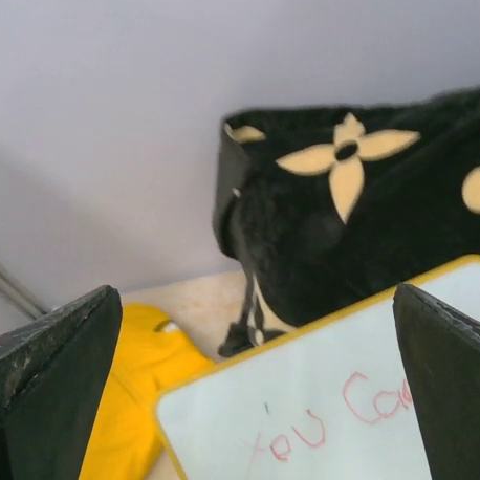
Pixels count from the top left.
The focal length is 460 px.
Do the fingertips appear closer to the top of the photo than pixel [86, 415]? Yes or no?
Yes
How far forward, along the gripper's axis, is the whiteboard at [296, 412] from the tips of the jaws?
6.2 cm
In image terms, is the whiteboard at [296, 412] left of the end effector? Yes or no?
No
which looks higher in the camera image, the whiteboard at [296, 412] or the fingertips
The fingertips
